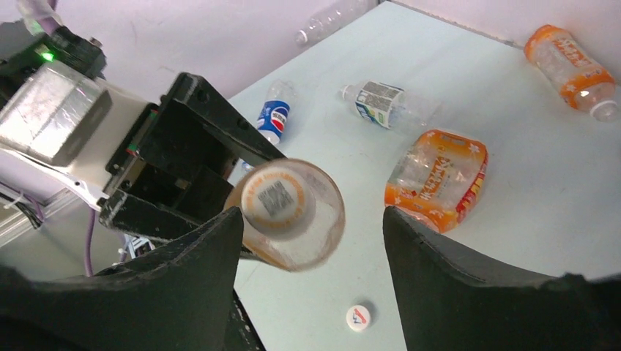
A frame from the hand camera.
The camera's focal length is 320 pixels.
> Cutting a taut straight cable from the camera to each object, which object, the printed code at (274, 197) or the white cap at (359, 316), gets the longer cable?
(1) the printed code
(2) the white cap
2
> If the rule is 'grab the printed code unless it is farther from the camera than the white cap at (359, 316)', should the printed code be grabbed?
(1) yes
(2) no
1
